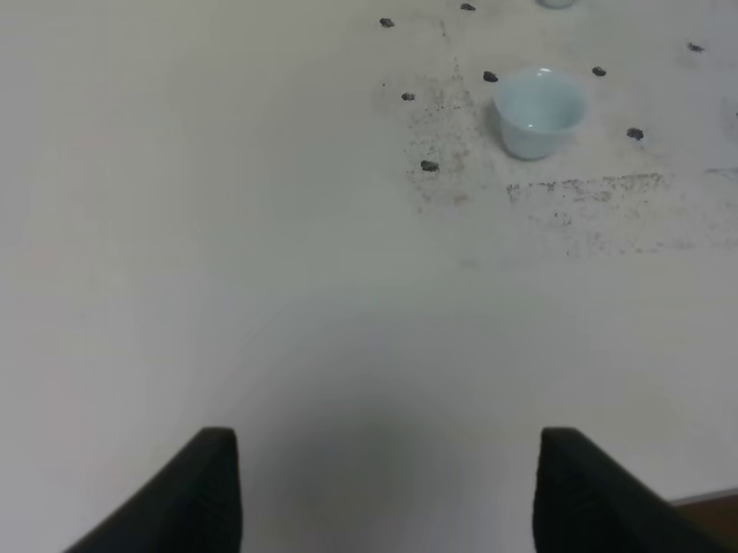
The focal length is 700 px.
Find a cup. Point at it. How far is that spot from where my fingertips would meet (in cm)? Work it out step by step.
Where the fingertips would meet: at (394, 451), depth ≈ 12.4 cm
Cup: at (542, 104), depth ≈ 44.3 cm
Forward = object depth - fingertip depth = 44.3 - 12.4 = 31.9 cm
Right of the fingertips ≈ 10.2 cm
Down from the fingertips ≈ -14.1 cm
Straight-line distance = sqrt(forward^2 + right^2 + down^2) = sqrt(31.9^2 + 10.2^2 + (-14.1)^2) = 36.3 cm
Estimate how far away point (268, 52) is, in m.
0.498
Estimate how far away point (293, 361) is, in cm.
36.3
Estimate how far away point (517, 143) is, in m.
0.434
